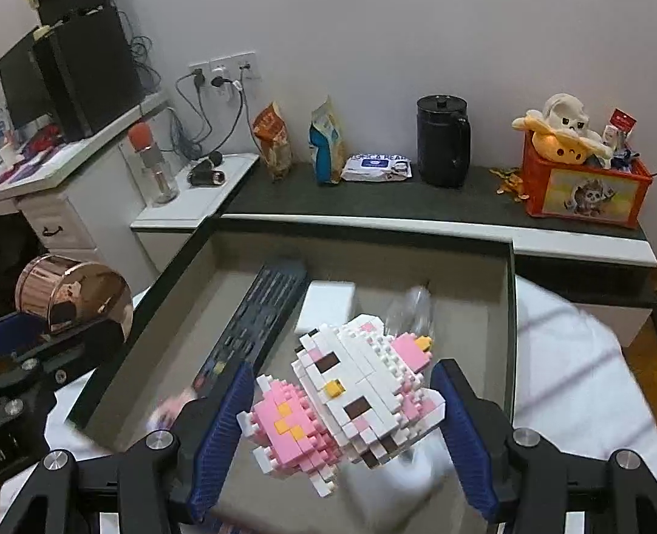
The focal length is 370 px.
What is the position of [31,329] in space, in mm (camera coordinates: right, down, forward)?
(-140, 28, 134)

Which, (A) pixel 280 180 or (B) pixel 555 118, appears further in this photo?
(A) pixel 280 180

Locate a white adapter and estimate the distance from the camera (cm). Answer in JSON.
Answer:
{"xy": [329, 301], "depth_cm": 29.0}

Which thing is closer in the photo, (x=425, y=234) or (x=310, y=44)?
(x=425, y=234)

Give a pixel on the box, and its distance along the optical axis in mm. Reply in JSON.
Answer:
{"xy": [286, 505], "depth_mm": 201}

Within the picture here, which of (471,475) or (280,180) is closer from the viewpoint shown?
(471,475)

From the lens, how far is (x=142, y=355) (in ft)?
0.919

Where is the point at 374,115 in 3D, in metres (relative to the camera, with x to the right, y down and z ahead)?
(0.132, -0.440, 1.019)

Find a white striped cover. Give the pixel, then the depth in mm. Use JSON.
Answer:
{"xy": [578, 379], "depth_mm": 222}

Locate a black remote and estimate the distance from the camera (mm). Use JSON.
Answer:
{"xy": [256, 325], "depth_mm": 293}

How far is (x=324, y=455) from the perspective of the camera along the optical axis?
9.0 centimetres

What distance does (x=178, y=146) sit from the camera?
3.966 feet

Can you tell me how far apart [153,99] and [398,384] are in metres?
1.286

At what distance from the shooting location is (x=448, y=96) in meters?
0.894

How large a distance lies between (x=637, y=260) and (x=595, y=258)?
4.93 inches

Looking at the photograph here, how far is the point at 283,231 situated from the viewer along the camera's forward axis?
1.087 ft

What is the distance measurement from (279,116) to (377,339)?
1.092m

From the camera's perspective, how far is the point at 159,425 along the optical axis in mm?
227

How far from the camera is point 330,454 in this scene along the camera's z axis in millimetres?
91

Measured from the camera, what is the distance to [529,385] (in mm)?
231

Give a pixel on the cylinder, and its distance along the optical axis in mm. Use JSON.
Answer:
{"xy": [74, 301], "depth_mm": 126}

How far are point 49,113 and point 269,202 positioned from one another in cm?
105.8
